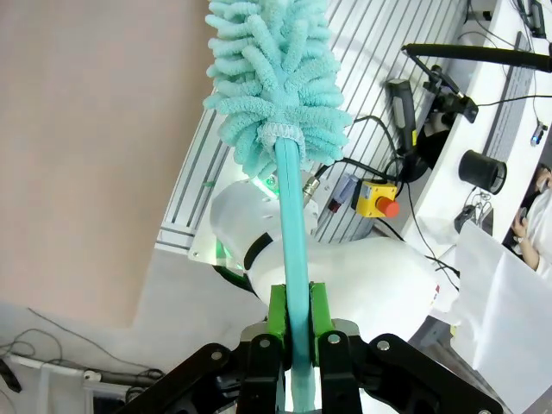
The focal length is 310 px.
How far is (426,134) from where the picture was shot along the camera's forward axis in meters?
0.691

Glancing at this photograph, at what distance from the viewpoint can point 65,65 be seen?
0.898 ft

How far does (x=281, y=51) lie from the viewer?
13.4 cm

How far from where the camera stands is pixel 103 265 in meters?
0.394

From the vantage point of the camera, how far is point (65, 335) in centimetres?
130.1

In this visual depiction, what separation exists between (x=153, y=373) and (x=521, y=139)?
2101 mm

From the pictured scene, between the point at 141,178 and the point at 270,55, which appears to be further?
the point at 141,178

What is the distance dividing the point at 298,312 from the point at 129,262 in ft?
1.193

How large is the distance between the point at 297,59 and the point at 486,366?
97.5 centimetres

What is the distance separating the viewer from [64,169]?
0.322 meters

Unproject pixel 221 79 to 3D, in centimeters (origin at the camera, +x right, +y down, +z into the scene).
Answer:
(-2.9, -6.6, 14.6)

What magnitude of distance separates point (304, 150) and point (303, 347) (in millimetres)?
90

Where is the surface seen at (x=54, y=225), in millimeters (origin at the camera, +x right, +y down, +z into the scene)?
(-298, 18, 342)

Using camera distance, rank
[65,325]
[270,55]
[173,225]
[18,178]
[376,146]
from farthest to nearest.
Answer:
[65,325] > [376,146] > [173,225] > [18,178] > [270,55]

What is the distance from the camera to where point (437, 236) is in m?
0.696

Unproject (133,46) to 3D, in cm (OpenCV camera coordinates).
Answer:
(-16.8, -19.2, 29.9)

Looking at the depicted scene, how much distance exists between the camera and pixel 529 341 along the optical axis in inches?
18.34

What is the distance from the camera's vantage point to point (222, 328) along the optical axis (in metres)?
1.662

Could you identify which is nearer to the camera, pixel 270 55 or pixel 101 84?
pixel 270 55

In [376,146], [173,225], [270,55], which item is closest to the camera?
[270,55]

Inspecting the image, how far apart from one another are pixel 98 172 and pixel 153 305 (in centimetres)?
127.2

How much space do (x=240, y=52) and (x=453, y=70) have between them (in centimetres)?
75.8

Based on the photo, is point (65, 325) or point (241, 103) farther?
point (65, 325)
